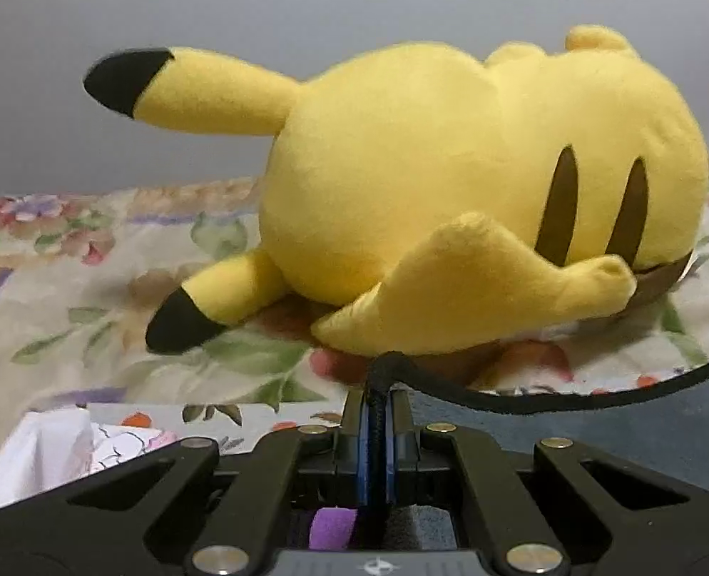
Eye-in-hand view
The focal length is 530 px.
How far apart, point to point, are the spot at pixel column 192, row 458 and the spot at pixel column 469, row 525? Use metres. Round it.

About 0.05 m apart.

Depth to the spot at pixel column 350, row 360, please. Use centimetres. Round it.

The depth is 39 cm.

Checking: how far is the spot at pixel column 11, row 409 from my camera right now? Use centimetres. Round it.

I'd estimate 35 cm.

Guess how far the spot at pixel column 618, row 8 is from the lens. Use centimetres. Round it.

124 cm from the camera.

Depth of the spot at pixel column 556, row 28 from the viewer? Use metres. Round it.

Depth: 1.28 m.

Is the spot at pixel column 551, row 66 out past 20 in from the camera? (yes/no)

no

